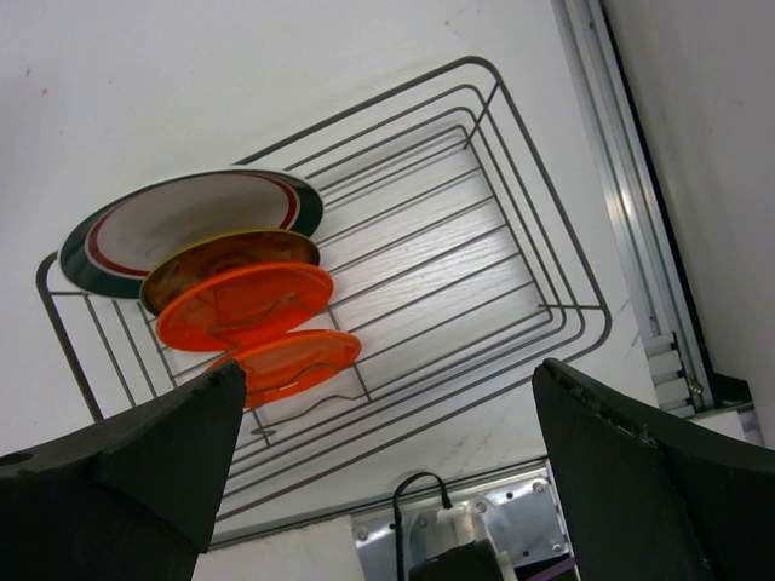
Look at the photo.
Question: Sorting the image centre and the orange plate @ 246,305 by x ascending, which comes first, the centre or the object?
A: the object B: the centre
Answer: A

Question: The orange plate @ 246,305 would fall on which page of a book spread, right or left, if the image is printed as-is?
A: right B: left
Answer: B

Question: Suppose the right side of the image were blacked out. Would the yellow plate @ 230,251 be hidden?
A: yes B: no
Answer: B

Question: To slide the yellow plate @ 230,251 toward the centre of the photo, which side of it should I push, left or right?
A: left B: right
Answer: A

